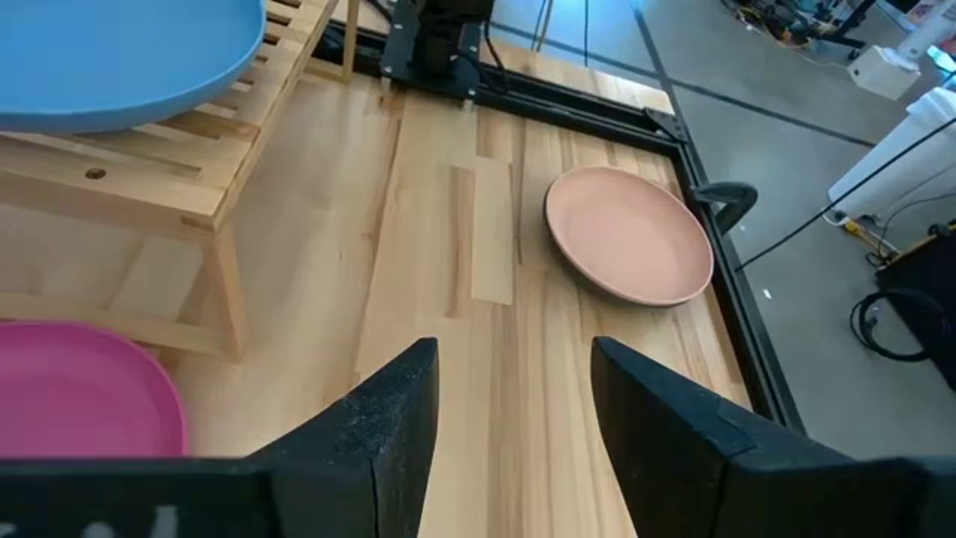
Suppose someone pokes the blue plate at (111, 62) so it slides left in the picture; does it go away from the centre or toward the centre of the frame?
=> away from the centre
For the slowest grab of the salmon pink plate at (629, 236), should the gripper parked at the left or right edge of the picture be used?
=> left
